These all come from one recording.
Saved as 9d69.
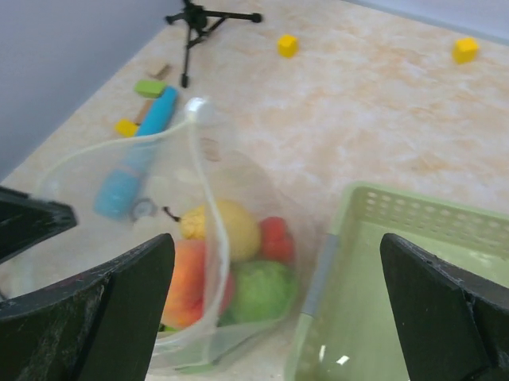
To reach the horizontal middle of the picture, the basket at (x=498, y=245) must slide left.
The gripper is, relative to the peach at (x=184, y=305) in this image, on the right.
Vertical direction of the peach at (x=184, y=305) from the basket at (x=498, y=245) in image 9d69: down
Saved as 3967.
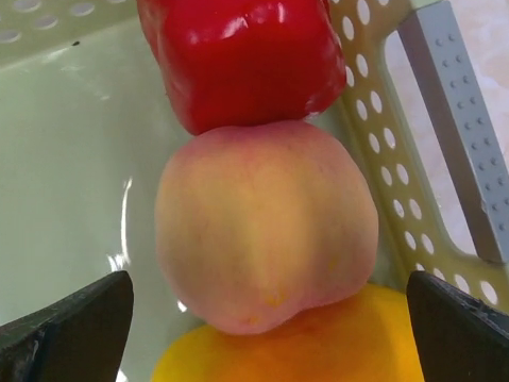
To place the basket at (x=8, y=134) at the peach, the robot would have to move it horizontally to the right in the image.
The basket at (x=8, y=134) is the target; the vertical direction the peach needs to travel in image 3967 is up.
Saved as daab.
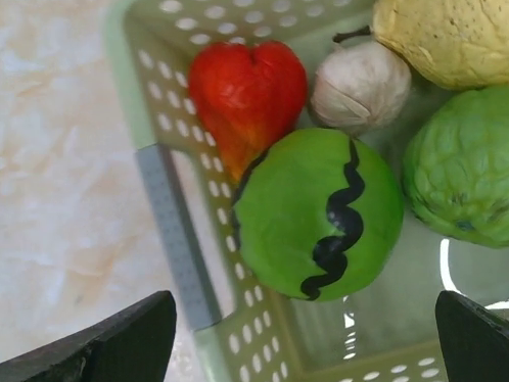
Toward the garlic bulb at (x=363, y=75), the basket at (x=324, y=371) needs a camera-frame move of 0.017 m right, 0.153 m up and 0.049 m back.
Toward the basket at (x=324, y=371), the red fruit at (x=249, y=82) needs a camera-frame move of 0.036 m right, 0.149 m down and 0.052 m forward.
